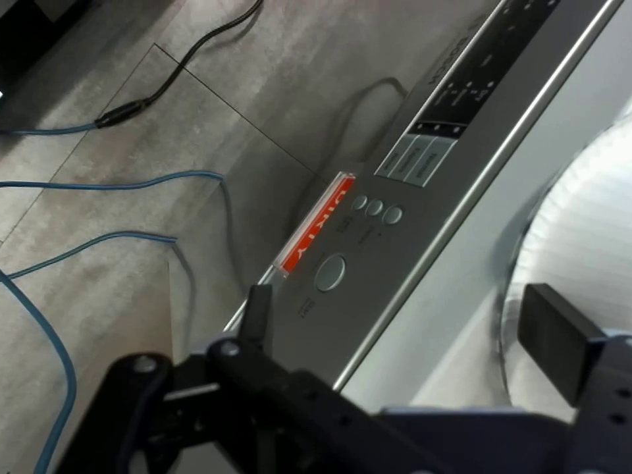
> Of the spot at 455,214 and the round white ribbed dish located at 629,257, which sits deeper in the scene?
the spot at 455,214
> Of the spot at 554,236 and the spot at 382,292, which sits deeper in the scene?
the spot at 382,292
> Of the spot at 255,315 and the white plate located at 629,231, which sits deeper in the scene?
the white plate located at 629,231
> Of the spot at 391,371 and the spot at 384,207, which sits deeper in the scene?
the spot at 384,207
> In this photo, does the spot at 423,22 lie less than 20 in from the point the shot was taken from? Yes or no?
no
> How far is the round white ribbed dish located at 629,257 to the white plate located at 629,231?
0.4 in
> What distance is there between the spot at 423,22 and the spot at 455,214?
38.0 in
> What's the length of the vector from the spot at 391,371 to the spot at 255,315?
2.9 in
